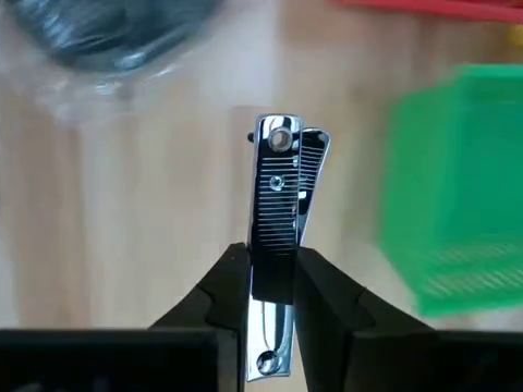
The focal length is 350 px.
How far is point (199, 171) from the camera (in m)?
0.185
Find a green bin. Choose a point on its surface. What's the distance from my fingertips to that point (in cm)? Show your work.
Where the fingertips would meet: at (272, 257), depth ≈ 10.9 cm
Green bin: at (482, 239), depth ≈ 23.6 cm
Forward = object depth − fingertip depth = 23.6 − 10.9 = 12.7 cm
Right of the fingertips ≈ 15.4 cm
Down from the fingertips ≈ 1.0 cm
Distance = √(forward² + right² + down²) = √(12.7² + 15.4² + 1.0²) = 20.0 cm
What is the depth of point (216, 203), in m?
0.191
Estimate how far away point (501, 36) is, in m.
0.202
